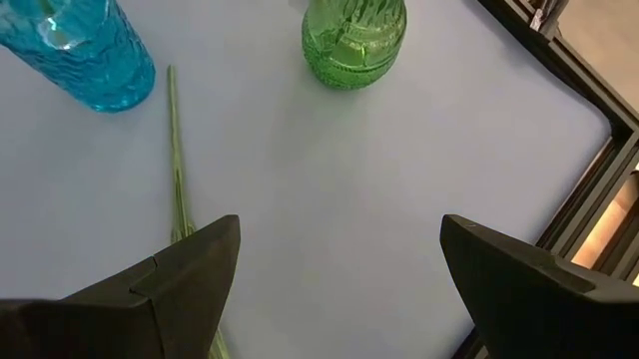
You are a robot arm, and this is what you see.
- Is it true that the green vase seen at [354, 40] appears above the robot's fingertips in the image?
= yes
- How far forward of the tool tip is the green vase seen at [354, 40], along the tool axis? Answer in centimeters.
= 12.6
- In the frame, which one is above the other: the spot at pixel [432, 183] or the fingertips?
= the spot at pixel [432, 183]
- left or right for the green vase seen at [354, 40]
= right
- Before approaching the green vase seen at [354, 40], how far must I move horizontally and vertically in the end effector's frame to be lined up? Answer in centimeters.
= right by 1.2 / up by 6.5
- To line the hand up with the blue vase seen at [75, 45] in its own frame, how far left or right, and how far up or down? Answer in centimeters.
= left by 14.1 / up by 6.1
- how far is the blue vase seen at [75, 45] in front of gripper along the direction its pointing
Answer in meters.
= 0.090
